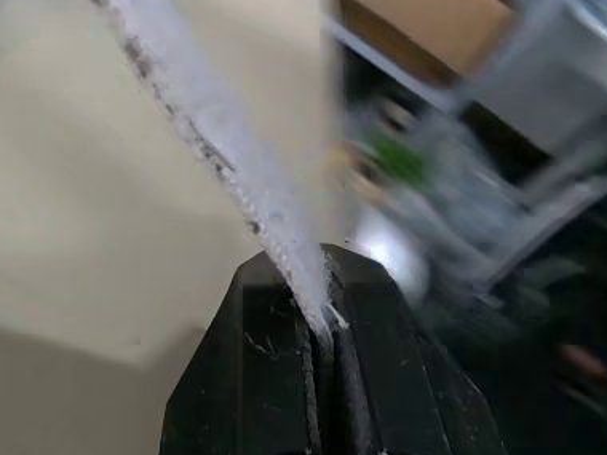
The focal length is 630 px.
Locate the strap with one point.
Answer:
(190,80)

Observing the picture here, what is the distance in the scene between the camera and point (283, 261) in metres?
0.069

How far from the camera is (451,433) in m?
0.064

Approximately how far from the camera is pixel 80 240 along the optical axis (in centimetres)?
9.9

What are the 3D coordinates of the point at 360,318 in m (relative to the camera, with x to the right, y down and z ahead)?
(0.006, 0.010, 0.073)

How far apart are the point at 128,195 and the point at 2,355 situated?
39 mm

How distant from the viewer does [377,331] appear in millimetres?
71

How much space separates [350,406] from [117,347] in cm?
4.2

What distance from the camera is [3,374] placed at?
8.0 centimetres

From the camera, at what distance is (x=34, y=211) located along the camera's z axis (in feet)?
0.317

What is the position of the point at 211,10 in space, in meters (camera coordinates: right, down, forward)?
(-0.025, -0.059, 0.167)

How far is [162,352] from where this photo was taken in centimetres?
9.6

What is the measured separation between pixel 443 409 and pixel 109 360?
49 mm

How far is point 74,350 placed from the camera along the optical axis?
0.287 ft
